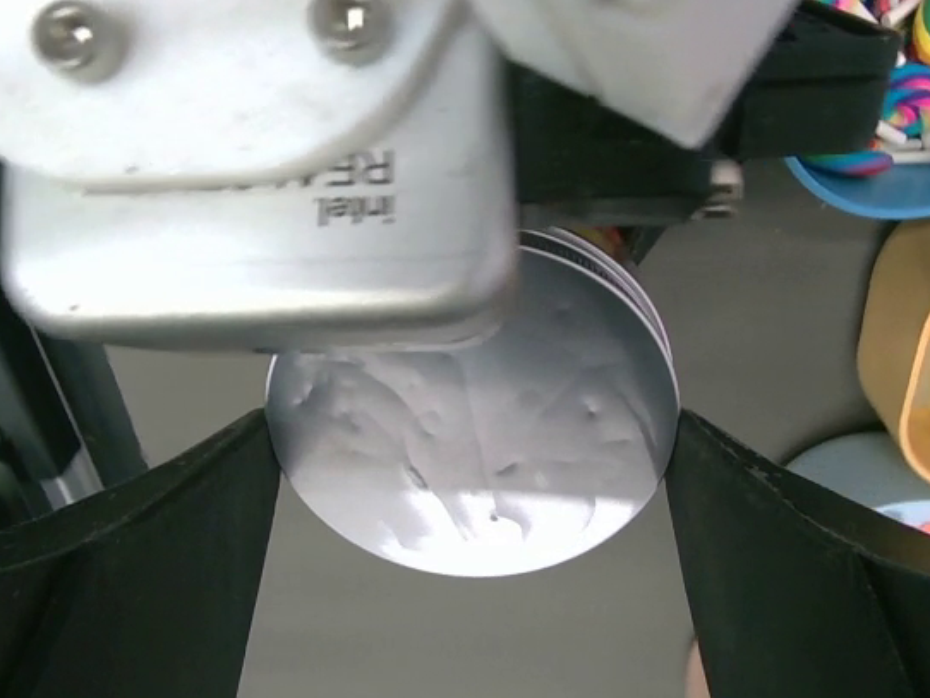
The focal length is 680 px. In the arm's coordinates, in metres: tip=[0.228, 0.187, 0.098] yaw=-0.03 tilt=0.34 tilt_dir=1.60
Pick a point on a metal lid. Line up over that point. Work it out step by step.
Metal lid: pixel (495, 458)
Where the gripper would land: (475, 422)
Offset right in the picture ~ 0.005 m
Offset up in the picture ~ 0.000 m
Picture right, in the arm's axes = (cos(yaw), sin(yaw)) = (cos(-0.03), sin(-0.03)) = (1.000, -0.030)
Picture up, in the arm's axes = (-sin(yaw), cos(yaw)) = (0.030, 1.000)
Move = offset right * picture right + offset up * picture up = 0.005 * (1.000, -0.030) + 0.000 * (0.030, 1.000) = (0.005, 0.000) m
New position = tip + move = (0.228, 0.187) + (0.005, 0.000) = (0.233, 0.187) m
Distance to move = sqrt(0.005**2 + 0.000**2) = 0.005 m
Lined up before moving (within 0.02 m)? 0.005 < 0.02, so yes
